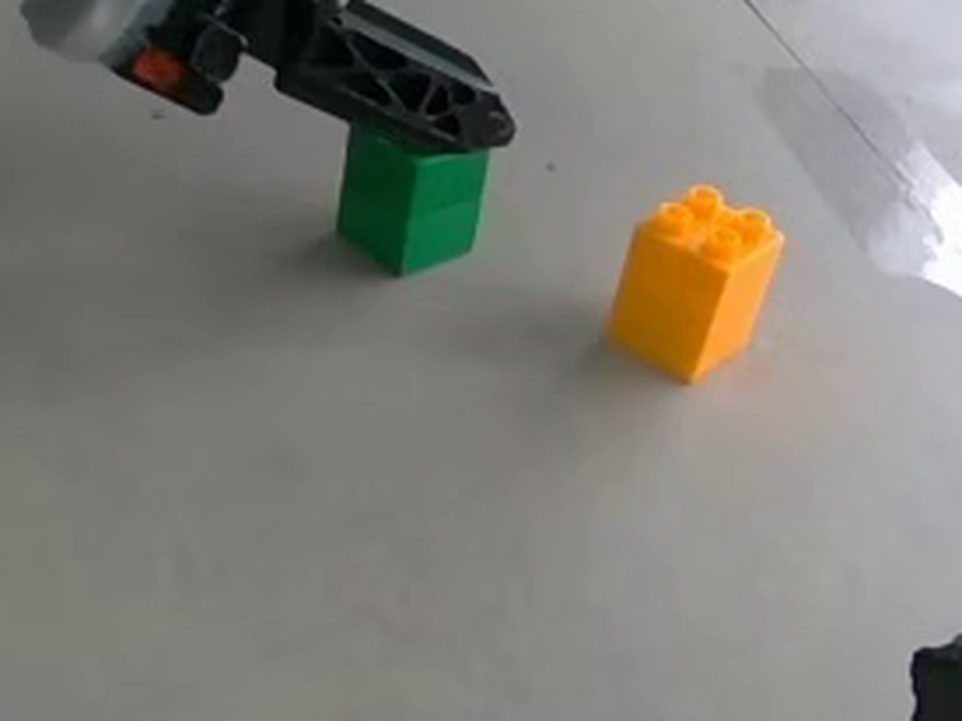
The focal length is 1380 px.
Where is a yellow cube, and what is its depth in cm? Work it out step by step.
Pixel: (701, 260)
Edge pixels: (664, 370), (722, 201)
Size in the image = √((722 - 664)² + (370 - 201)²) = 179 px
Actual size ≈ 4.7 cm
Distance from the camera = focal length × actual size / size in the image = 1380 × 4.7 / 179 = 36.2 cm
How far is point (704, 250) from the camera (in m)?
0.357
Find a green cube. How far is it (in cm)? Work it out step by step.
Pixel: (404, 204)
Edge pixels: (339, 194), (476, 222)
Size in the image = √((476 - 339)² + (222 - 194)²) = 140 px
Actual size ≈ 4.1 cm
Distance from the camera = focal length × actual size / size in the image = 1380 × 4.1 / 140 = 40.4 cm
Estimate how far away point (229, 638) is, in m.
0.289
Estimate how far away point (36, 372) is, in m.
0.351
